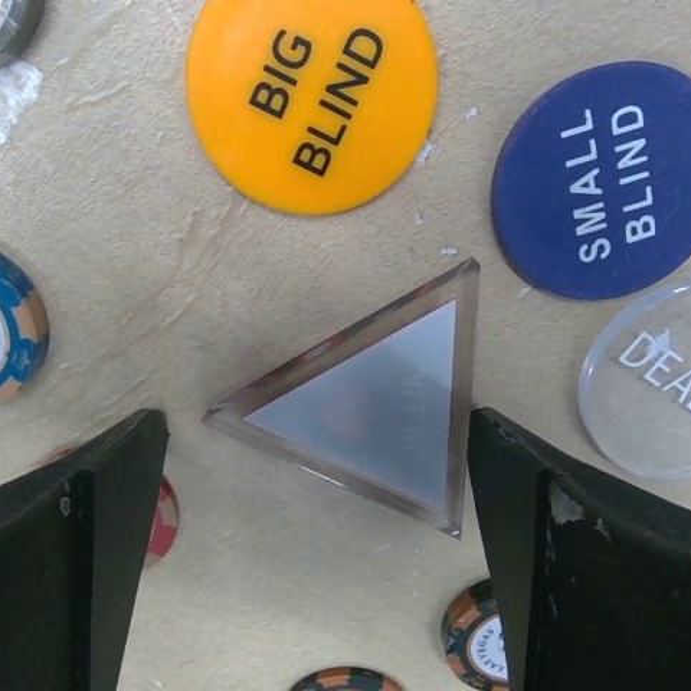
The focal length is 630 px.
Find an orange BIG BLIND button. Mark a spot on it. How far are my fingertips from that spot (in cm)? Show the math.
Where the fingertips would meet: pixel (314, 419), depth ≈ 15.0 cm
Orange BIG BLIND button: pixel (311, 71), depth ≈ 11.9 cm
Ahead = object depth − fingertip depth = 11.9 − 15.0 = -3.1 cm
Right of the fingertips ≈ 0.0 cm
Down from the fingertips ≈ -6.9 cm
Straight-line distance = √(ahead² + right² + down²) = √((-3.1)² + 0.0² + (-6.9)²) = 7.6 cm
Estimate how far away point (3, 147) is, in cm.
12.7
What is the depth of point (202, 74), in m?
0.12
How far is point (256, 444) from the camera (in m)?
0.15
